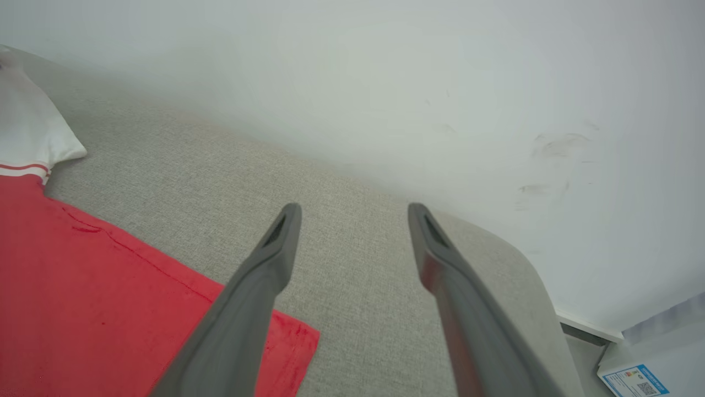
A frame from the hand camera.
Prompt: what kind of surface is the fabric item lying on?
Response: it's lying on a grey, textured surface that looks covered in fabric.

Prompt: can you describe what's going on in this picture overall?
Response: two grey gripper fingers reach over a grey fabric-like surface next to a pale wall with some smudges on it. a red and white piece of fabric lies at the left, and a white object with a blue and white label is partly visible at the lower right.

Prompt: What is the distance between the camera and the labelled box near x=639, y=375, in centimetres? Return JSON.
Response: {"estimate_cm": 66.6}

Prompt: Which of the pale wall near x=385, y=83 and the point at x=286, y=196 is the camera farther from? Return JSON.
Response: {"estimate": "pale wall near x=385, y=83"}

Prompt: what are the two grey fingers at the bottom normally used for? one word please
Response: gripping

